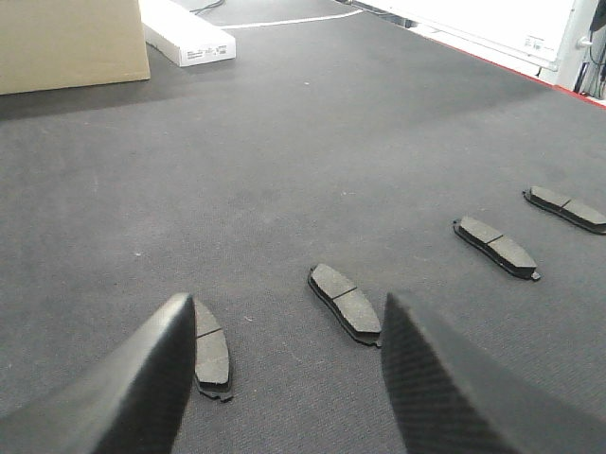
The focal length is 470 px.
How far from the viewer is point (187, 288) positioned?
0.482 meters

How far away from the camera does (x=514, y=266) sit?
50.7 centimetres

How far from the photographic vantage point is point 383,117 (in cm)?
84.5

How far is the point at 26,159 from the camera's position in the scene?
2.282 ft

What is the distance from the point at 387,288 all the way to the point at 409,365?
0.398m

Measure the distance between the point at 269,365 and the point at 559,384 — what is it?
248mm

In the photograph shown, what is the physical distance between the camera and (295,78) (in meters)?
1.002

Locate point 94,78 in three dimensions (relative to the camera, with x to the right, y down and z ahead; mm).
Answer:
(-387, -254, 927)

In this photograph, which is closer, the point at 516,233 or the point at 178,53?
the point at 516,233

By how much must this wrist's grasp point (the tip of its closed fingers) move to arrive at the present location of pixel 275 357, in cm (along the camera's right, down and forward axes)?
(-1.4, 10.4, 29.6)

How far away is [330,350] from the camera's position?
42.3 cm

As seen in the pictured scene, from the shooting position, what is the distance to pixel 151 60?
107.1cm

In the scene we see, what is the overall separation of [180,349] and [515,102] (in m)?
0.961

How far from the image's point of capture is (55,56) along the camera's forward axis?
2.880ft

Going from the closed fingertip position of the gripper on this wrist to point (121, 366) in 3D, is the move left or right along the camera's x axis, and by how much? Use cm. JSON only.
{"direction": "left", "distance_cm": 3.0}

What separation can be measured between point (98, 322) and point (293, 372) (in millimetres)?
191

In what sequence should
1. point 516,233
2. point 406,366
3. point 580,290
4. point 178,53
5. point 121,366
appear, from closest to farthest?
point 121,366 → point 406,366 → point 580,290 → point 516,233 → point 178,53

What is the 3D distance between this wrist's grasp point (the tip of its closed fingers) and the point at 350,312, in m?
0.338

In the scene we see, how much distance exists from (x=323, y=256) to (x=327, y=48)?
804 millimetres

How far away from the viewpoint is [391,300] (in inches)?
5.04

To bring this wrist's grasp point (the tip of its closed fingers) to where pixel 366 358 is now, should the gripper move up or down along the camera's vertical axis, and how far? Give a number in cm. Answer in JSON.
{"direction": "down", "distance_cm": 10.6}

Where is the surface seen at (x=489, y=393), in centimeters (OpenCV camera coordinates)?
(3.2, 3.0, 7.5)

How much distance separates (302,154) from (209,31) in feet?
1.801

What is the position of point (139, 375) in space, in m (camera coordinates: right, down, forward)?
(-0.025, 0.028, 0.078)

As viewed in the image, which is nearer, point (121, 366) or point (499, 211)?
point (121, 366)

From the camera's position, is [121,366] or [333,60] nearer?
[121,366]

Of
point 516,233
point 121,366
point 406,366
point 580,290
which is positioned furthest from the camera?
point 516,233
